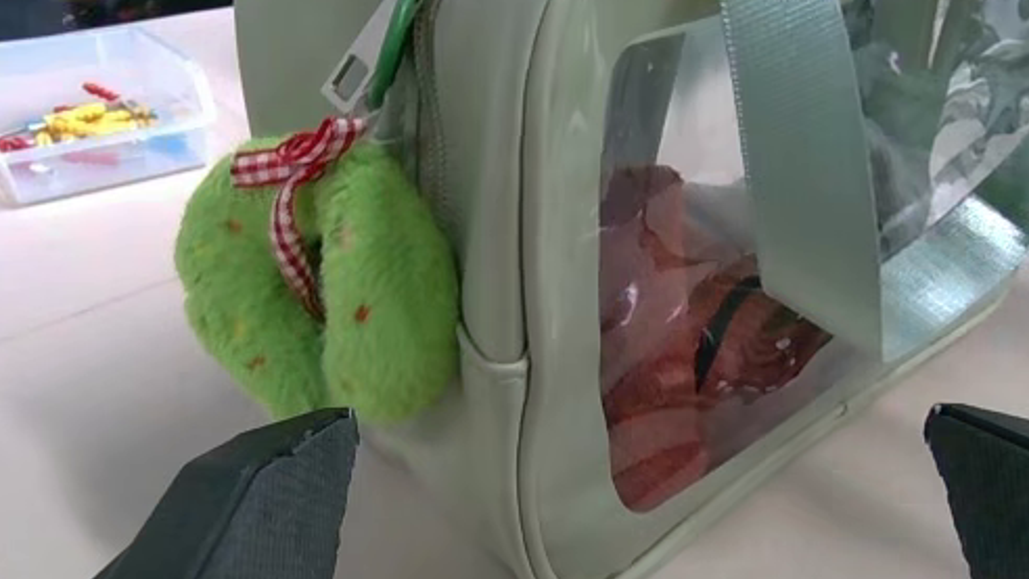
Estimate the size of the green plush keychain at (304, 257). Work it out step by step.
Physical size ≈ 5.7 cm
Edges: (235, 154), (409, 415)
Apparent size = √((409 - 235)² + (415 - 154)²) = 314 px
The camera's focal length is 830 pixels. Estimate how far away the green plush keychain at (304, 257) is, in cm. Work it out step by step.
Depth = focal length · physical size / apparent size = 830 · 5.7 / 314 = 15.1 cm
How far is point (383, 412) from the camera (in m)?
0.154
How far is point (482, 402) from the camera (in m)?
0.155
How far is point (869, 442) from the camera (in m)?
0.246
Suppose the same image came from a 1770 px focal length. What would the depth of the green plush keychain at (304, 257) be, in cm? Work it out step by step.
Depth = focal length · physical size / apparent size = 1770 · 5.7 / 314 = 32.1 cm
